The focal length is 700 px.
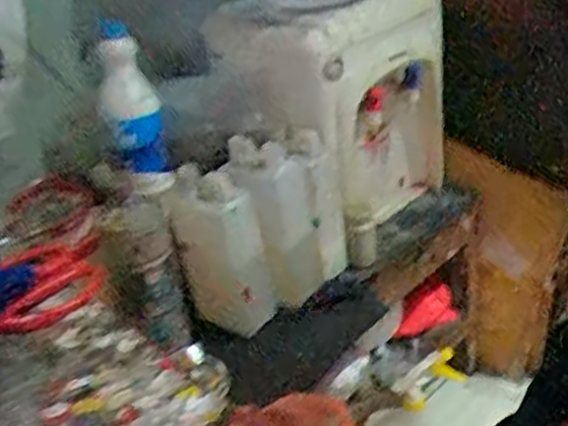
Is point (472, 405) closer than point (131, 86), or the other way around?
point (131, 86)

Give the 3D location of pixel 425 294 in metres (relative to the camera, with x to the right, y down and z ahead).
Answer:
(0.237, 0.136, 1.173)

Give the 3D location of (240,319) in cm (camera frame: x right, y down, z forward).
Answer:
(-5.3, 13.0, 85.9)

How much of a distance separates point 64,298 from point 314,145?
0.426m

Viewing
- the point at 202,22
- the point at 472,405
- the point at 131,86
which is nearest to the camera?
the point at 131,86

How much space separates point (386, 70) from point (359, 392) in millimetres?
477

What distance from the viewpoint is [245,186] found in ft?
2.697

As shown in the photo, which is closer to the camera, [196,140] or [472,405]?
[196,140]

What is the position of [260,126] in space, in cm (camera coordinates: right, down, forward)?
(-2.9, -10.6, 86.9)

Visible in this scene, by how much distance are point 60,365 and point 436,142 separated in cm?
75.0

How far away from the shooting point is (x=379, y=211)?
1.054 metres

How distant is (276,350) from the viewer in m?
0.916

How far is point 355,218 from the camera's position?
0.980 meters

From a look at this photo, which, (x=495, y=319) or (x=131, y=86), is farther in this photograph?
(x=495, y=319)

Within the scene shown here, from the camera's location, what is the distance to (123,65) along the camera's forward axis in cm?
80.1

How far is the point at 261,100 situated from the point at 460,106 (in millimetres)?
358

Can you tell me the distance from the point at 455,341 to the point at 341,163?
0.402 metres

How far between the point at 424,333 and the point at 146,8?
0.651m

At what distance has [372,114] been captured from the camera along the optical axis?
3.073ft

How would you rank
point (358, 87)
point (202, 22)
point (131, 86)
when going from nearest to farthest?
point (131, 86), point (358, 87), point (202, 22)

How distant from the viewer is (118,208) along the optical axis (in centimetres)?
80.5

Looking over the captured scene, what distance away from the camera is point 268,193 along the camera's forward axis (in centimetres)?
82.3

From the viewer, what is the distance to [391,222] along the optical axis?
3.430 ft
